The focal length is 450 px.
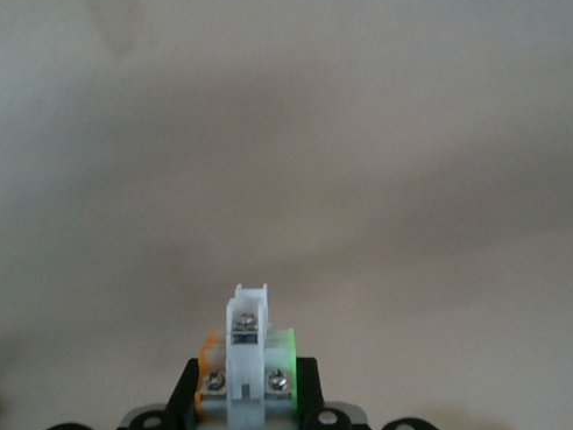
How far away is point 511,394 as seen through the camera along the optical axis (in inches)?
11.28

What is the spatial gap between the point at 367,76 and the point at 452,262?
4.41 inches

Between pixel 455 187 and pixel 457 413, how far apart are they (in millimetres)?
158

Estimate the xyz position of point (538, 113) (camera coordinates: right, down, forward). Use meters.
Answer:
(0.120, -0.048, 0.215)

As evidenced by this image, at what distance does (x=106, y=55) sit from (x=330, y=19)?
102mm

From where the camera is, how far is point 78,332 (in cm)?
26.5

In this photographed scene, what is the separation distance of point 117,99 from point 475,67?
6.57 inches

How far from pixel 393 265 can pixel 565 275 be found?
0.320 feet

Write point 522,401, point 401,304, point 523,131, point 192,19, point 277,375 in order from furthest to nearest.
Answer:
point 522,401, point 401,304, point 523,131, point 192,19, point 277,375

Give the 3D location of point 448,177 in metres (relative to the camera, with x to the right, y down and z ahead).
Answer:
(0.082, -0.019, 0.228)

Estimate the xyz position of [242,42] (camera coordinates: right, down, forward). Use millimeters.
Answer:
(-20, -77, 201)

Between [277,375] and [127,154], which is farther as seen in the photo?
[127,154]

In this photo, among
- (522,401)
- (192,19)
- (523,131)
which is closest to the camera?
(192,19)

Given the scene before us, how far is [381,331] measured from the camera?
0.872 ft

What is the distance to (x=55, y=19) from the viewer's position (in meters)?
0.196

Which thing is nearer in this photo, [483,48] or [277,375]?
[277,375]

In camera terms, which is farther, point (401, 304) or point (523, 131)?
point (401, 304)

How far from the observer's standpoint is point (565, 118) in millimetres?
216

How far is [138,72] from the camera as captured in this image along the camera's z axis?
0.206 metres

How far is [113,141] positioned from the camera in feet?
0.717

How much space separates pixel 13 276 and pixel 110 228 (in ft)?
0.218

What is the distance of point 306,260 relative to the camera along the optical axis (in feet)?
0.805

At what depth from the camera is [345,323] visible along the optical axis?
26.3 centimetres
